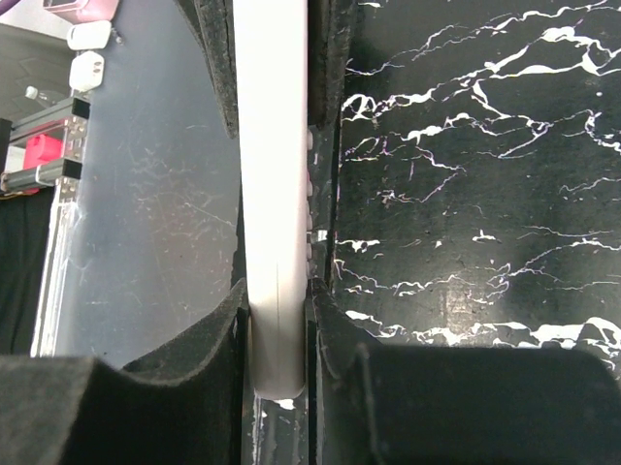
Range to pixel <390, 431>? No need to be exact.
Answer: 0.04 metres
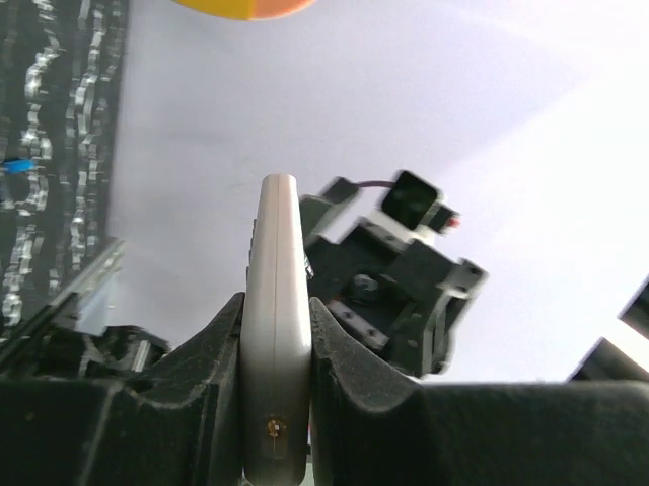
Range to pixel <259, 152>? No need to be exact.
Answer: 0.73 metres
